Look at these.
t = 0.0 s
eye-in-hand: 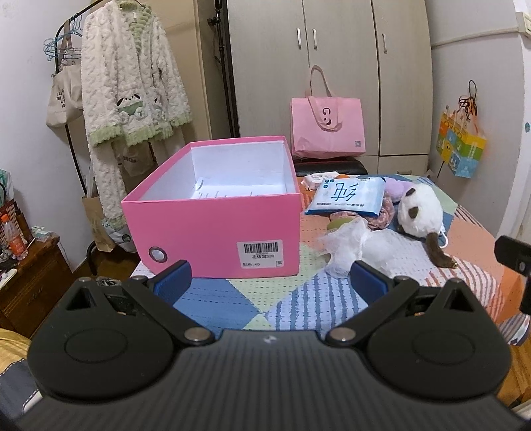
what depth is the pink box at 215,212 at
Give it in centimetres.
I'd say 25.0 centimeters.
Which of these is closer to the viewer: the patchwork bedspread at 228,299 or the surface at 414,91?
Should be the patchwork bedspread at 228,299.
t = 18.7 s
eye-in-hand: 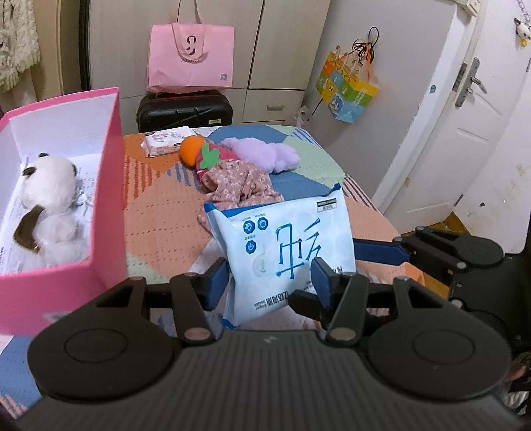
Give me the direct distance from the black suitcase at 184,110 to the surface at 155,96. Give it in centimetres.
That's roughly 16.6 centimeters.
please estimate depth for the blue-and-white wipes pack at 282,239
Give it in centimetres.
About 15.8 centimeters from the camera.
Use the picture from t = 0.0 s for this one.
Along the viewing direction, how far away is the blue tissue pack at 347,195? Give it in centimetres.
40.0 centimeters.
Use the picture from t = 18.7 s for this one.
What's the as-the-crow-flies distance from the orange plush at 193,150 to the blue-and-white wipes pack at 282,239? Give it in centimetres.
Just about 23.7 centimeters.
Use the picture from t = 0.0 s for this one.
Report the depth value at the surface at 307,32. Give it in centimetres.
Roughly 93.2 centimeters from the viewpoint.
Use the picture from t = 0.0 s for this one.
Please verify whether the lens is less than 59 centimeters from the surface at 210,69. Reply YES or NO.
NO
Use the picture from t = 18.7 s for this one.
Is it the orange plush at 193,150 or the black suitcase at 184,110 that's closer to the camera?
The orange plush is in front.
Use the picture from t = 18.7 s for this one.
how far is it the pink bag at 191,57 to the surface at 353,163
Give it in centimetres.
The distance is about 80.4 centimeters.
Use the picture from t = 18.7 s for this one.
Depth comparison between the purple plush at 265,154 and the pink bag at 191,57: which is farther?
Probably the pink bag.
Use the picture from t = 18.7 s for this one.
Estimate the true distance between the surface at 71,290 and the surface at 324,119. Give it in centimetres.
roughly 124.0 centimeters
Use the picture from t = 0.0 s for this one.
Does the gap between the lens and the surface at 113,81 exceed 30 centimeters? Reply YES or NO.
YES
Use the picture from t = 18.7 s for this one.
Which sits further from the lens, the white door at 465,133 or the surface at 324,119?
The surface at 324,119 lies farther out.
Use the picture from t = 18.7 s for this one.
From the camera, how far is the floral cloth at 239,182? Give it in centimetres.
The camera is 29.5 centimeters from the floral cloth at 239,182.
